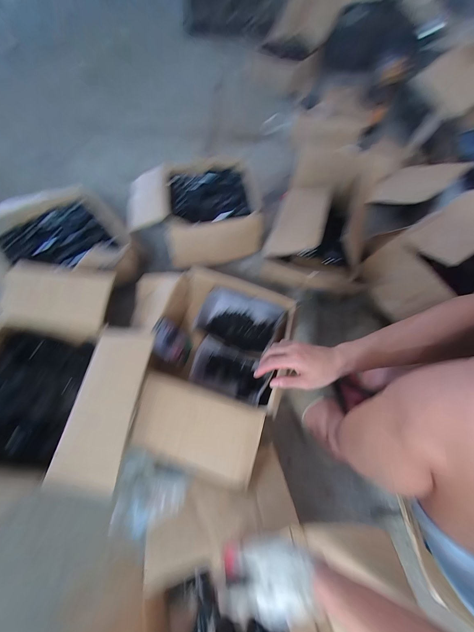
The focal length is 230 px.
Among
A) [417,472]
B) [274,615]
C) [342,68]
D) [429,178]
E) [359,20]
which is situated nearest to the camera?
[417,472]

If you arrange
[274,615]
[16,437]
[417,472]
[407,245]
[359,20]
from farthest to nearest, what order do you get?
1. [359,20]
2. [407,245]
3. [16,437]
4. [274,615]
5. [417,472]

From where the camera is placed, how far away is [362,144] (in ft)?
3.62

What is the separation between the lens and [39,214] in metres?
0.77

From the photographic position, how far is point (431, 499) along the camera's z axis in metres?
0.23

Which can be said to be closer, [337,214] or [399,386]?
[399,386]

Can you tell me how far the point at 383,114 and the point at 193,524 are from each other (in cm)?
174.1

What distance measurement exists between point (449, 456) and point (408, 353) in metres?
0.20

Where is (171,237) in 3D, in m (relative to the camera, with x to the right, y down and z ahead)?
(-0.206, -0.249, 0.737)

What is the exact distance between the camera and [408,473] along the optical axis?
24.0 centimetres

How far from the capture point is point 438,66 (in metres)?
0.90

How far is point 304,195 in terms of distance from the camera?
0.77m

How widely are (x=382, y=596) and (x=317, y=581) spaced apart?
0.288ft

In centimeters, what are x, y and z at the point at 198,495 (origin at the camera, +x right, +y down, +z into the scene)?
(-6.9, 33.1, 42.0)

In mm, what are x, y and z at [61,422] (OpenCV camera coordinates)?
(-387, 236, 510)

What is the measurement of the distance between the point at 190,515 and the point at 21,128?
2.20m

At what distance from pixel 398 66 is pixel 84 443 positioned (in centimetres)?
169.6

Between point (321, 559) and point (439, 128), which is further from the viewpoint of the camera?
point (439, 128)

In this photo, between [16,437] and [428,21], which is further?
[428,21]

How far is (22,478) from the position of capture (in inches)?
17.23

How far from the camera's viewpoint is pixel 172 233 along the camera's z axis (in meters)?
0.73

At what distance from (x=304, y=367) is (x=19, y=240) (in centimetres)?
92.5

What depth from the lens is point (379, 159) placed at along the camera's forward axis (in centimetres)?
101.3
